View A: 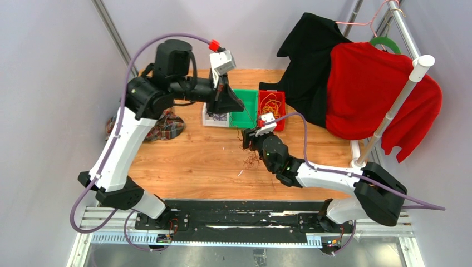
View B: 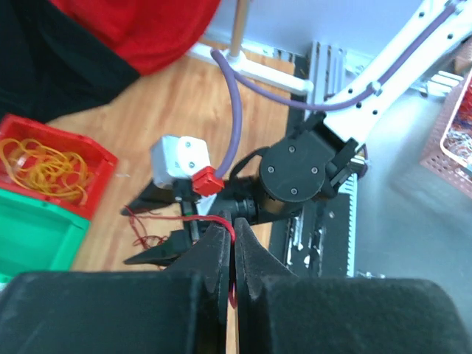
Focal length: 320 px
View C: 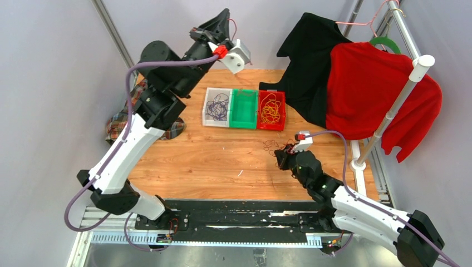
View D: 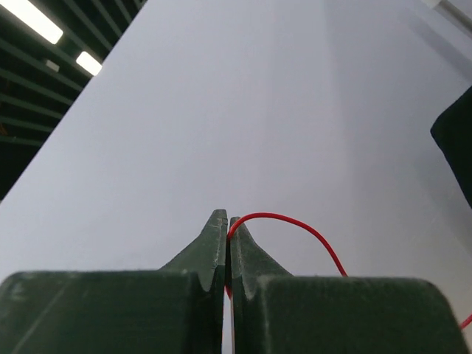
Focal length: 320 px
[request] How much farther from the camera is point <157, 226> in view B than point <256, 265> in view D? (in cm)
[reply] 48.2cm.
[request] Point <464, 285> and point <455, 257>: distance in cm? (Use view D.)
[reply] 6.2cm.
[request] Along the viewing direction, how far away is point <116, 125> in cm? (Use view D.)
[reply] 59.4cm.
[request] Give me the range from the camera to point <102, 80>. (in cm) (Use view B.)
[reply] 60.1cm.
